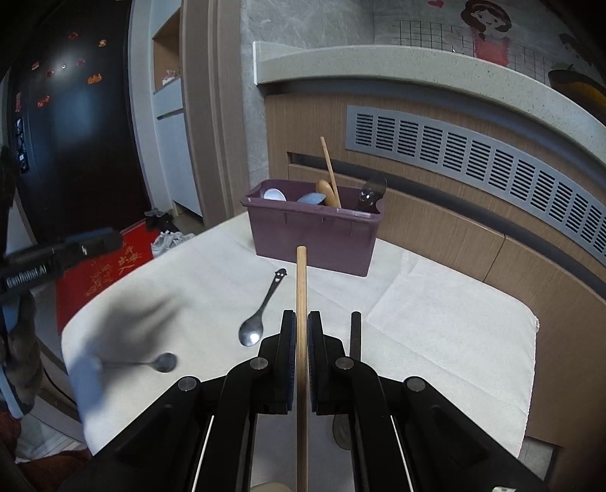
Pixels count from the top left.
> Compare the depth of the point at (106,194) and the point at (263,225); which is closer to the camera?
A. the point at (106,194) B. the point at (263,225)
B. the point at (263,225)
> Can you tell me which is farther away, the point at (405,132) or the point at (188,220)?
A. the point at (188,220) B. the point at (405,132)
A. the point at (188,220)
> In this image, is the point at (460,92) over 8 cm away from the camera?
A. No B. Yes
B. Yes
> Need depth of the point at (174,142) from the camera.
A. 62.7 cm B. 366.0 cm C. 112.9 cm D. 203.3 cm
C. 112.9 cm
